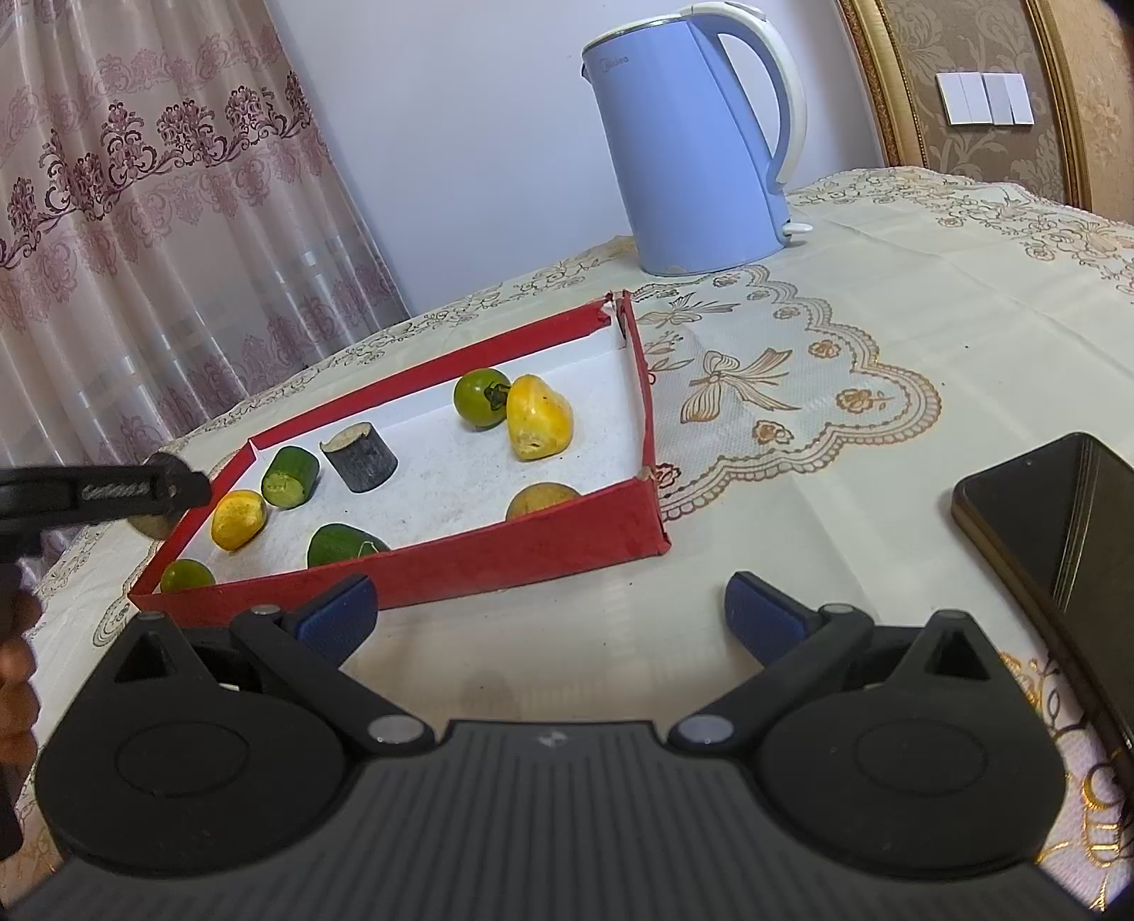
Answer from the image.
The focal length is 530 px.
the blue kettle at [699, 174] → the yellow fruit at [541, 426] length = 282 mm
greater camera distance (the blue kettle, the yellow fruit at [541, 426]) = The blue kettle
the yellow fruit at [541, 426] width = 31 mm
